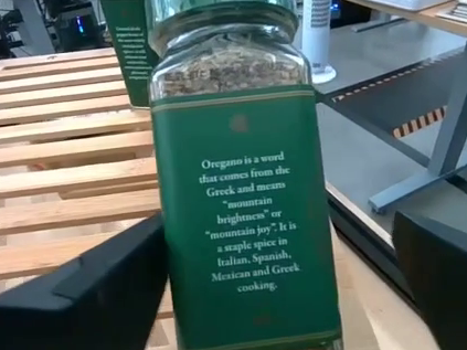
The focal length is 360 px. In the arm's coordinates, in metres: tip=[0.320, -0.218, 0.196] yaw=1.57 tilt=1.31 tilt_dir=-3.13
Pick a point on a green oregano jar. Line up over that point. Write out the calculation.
Green oregano jar: at (235, 172)
Going straight down, the gripper lands at: (285, 233)
Offset right in the image ≈ -0.012 m
Offset up in the image ≈ -0.008 m (measured in the arm's xy plane; from this camera angle, the point appears above the landing spot)
Image right, in the arm's axes = (cos(yaw), sin(yaw)) = (cos(1.57), sin(1.57)) = (0.001, 1.000)
Image up, in the arm's axes = (-sin(yaw), cos(yaw)) = (-1.000, 0.001)
Move = offset right × image right + offset up × image up = -0.012 × (0.001, 1.000) + (-0.008) × (-1.000, 0.001) = (0.008, -0.012) m
Target = tip + move = (0.320, -0.218) + (0.008, -0.012) = (0.328, -0.230) m
Length of the move = √(0.008² + (-0.012)²) = 0.014 m
Lined up to begin with (within 0.02 m)? 0.014 < 0.02, so yes
